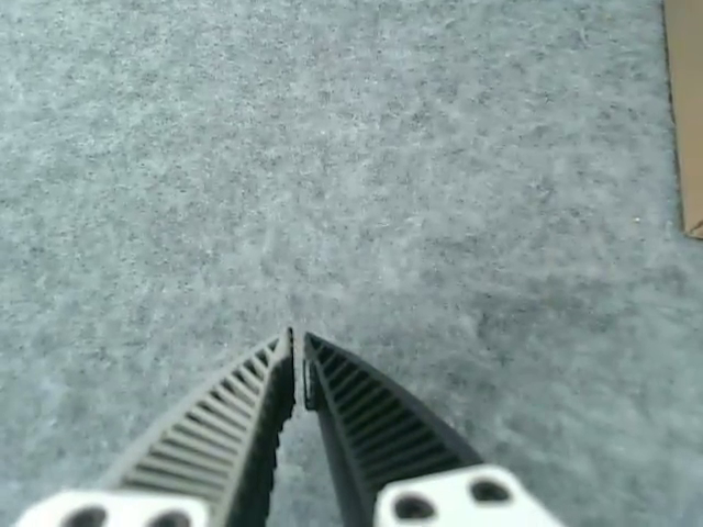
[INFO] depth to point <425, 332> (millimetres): 179
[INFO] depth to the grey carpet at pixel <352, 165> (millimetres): 200
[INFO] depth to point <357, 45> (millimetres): 220
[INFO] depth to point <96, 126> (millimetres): 207
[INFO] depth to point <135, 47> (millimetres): 219
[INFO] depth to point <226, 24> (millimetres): 224
